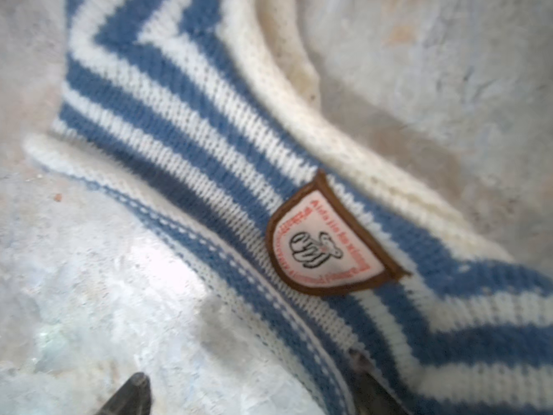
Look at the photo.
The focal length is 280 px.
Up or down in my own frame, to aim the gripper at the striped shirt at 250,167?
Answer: Move up.
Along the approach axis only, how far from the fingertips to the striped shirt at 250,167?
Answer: Something like 1.6 cm.
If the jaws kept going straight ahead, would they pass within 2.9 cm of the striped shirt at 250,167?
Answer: No.
